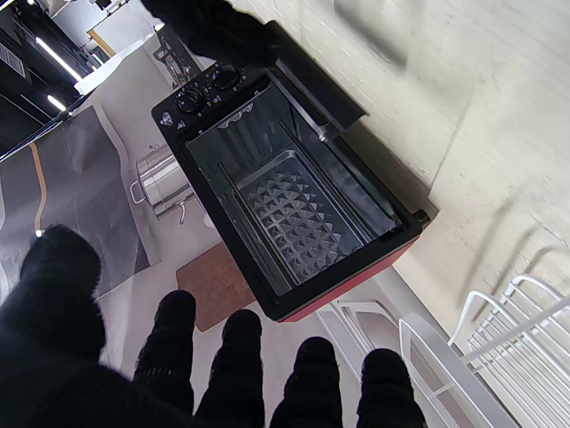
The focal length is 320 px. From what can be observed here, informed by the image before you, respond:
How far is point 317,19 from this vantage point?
34.8cm

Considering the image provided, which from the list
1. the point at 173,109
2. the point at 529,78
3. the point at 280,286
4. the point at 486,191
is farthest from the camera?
the point at 173,109

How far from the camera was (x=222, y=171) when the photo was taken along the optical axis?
0.402m

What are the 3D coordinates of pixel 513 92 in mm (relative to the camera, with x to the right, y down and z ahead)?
(122, -66, 195)

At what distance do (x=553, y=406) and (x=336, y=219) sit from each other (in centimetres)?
29.4

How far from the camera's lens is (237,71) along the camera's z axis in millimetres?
419

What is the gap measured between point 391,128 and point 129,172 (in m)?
0.731

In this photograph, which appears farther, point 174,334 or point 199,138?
point 199,138

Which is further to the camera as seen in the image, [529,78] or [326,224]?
[326,224]

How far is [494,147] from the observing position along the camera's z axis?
0.775 feet

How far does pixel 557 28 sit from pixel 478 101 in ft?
0.224

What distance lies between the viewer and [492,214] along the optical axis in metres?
0.285

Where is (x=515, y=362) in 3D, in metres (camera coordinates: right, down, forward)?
(0.251, 0.164, 0.390)

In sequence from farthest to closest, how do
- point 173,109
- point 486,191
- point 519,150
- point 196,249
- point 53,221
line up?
1. point 53,221
2. point 196,249
3. point 173,109
4. point 486,191
5. point 519,150

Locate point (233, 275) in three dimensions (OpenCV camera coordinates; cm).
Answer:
(-10.9, 12.8, 66.7)

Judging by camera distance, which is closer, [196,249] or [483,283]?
[483,283]

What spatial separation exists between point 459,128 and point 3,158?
142.6 cm

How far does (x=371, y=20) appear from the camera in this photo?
0.266 metres

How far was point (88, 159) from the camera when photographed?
918mm

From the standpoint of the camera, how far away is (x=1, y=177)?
40.63 inches

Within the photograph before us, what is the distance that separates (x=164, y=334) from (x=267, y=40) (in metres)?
0.211

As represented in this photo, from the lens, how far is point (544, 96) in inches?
7.06

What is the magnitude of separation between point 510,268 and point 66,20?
4786 millimetres
